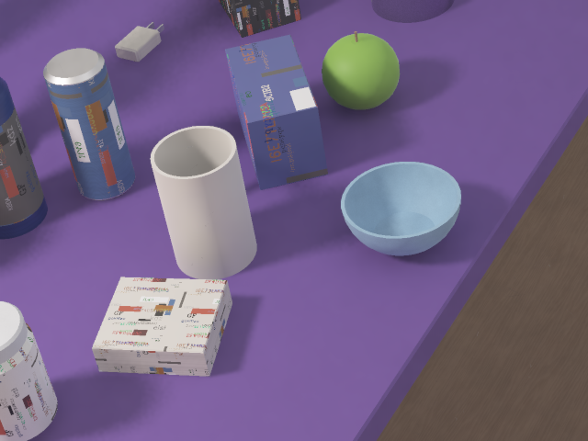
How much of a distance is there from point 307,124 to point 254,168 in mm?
71

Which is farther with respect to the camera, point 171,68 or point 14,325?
point 171,68

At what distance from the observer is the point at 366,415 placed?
3.292 ft

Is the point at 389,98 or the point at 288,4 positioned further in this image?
the point at 288,4

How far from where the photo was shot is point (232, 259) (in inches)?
44.56

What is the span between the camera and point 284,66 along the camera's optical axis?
1.231 metres

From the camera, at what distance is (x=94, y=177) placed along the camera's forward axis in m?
1.220

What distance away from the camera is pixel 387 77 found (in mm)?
1256

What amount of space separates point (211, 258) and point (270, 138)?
0.423ft

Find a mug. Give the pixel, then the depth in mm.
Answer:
(204,201), 1087 mm

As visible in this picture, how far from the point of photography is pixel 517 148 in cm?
121.7

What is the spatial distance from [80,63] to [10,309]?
0.862ft

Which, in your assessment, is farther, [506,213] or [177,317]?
[506,213]

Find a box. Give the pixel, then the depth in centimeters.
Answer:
[277, 112], 117.9 centimeters

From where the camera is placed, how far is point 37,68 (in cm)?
142.9

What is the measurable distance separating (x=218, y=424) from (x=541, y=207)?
1.669 meters

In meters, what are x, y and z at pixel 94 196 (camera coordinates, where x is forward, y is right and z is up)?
(1.235, -0.179, 0.022)

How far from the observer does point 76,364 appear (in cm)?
108.6

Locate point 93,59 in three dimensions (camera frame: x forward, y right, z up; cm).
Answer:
(117.4, -17.1, 13.7)
